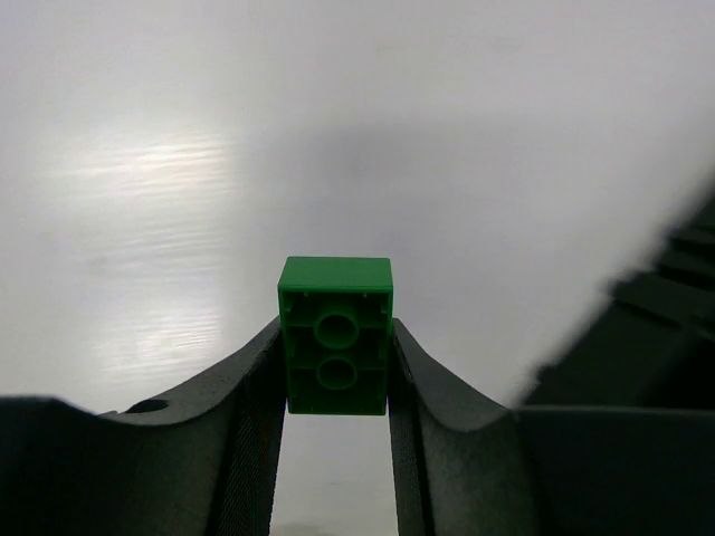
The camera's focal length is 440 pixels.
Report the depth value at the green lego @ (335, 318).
~0.129 m
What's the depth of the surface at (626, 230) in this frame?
~0.333 m
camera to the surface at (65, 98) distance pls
~0.239 m
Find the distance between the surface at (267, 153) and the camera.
~0.267 m
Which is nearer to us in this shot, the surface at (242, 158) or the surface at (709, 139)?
the surface at (242, 158)
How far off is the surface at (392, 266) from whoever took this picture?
~0.301 m
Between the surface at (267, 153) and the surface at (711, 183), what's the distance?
~0.340 m
